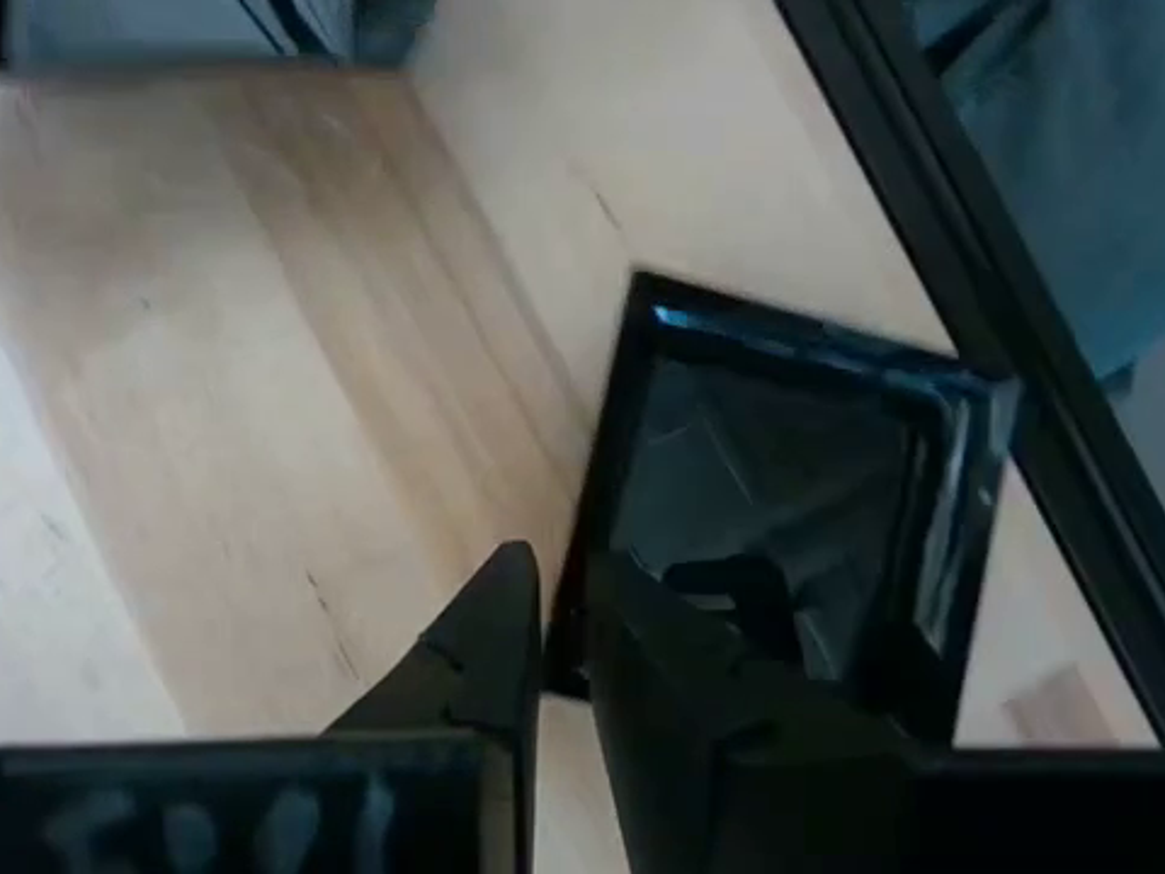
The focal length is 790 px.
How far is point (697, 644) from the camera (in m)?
0.076
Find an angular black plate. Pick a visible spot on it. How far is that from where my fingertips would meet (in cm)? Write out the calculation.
Where the fingertips would meet: at (572, 581), depth ≈ 11.0 cm
Angular black plate: at (802, 440), depth ≈ 12.8 cm
Ahead = object depth − fingertip depth = 12.8 − 11.0 = 1.8 cm
Right of the fingertips ≈ 3.9 cm
Down from the fingertips ≈ -2.0 cm
Distance = √(ahead² + right² + down²) = √(1.8² + 3.9² + (-2.0)²) = 4.7 cm
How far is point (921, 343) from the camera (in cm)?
13.4
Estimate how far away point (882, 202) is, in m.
0.136
